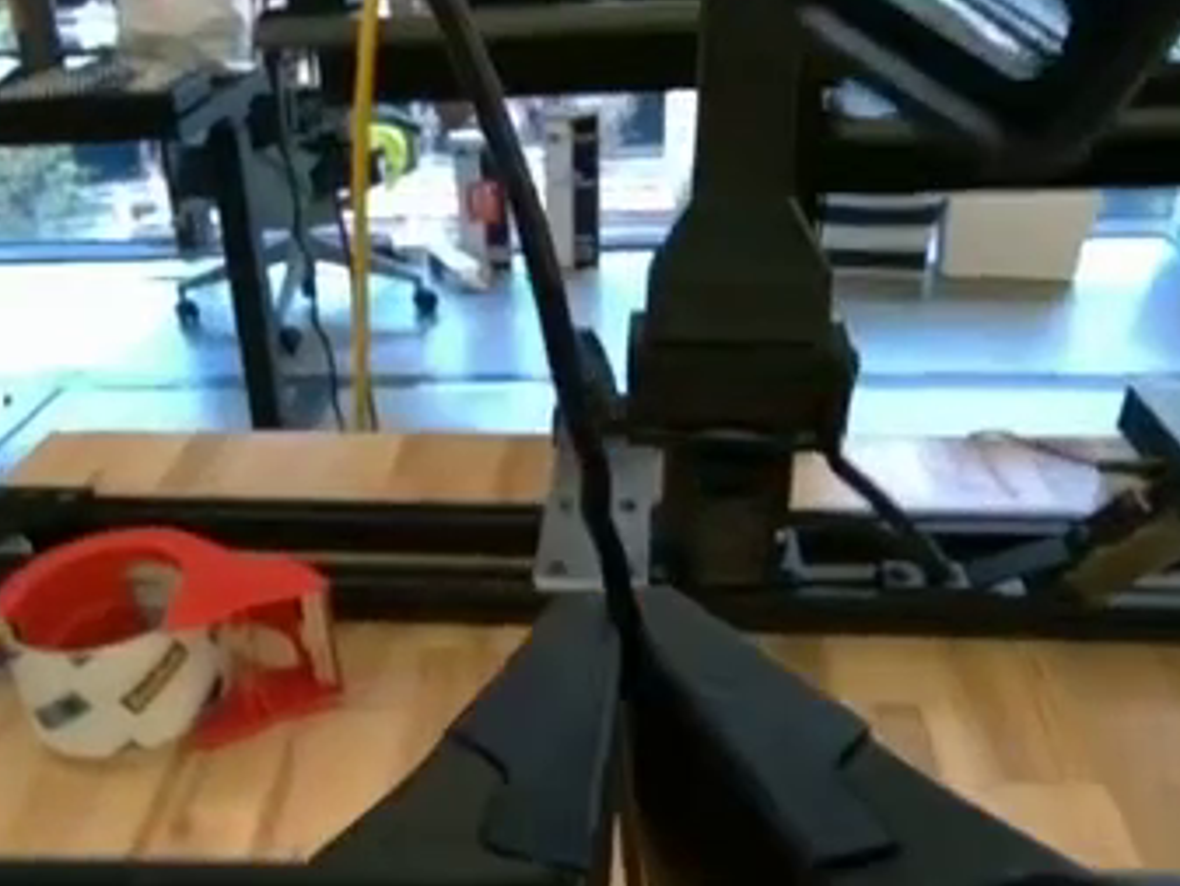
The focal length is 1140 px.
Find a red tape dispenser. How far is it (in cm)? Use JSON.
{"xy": [169, 628], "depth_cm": 42.9}
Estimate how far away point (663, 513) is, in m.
0.503
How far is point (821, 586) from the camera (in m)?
0.489
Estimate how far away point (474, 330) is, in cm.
299.8
